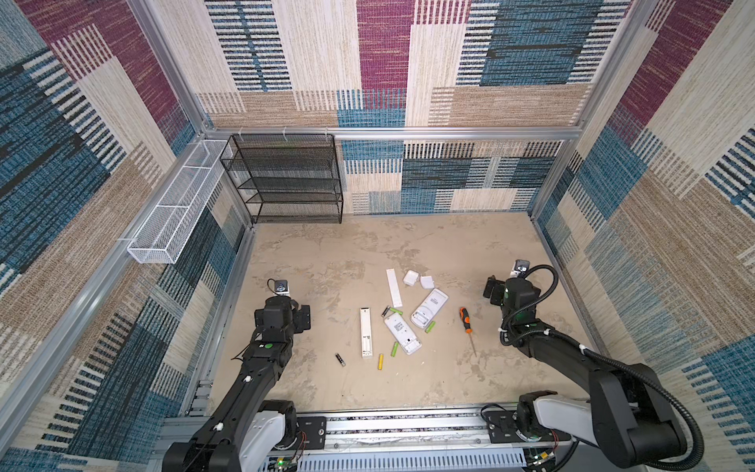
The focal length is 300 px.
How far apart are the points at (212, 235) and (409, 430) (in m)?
0.86
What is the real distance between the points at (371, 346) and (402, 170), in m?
0.64
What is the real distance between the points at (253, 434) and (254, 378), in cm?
11.5
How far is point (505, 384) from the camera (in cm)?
82.4
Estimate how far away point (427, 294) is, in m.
0.99
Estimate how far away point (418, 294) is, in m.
1.00
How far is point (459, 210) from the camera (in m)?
1.29
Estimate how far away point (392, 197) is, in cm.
121.8
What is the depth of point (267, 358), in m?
0.58
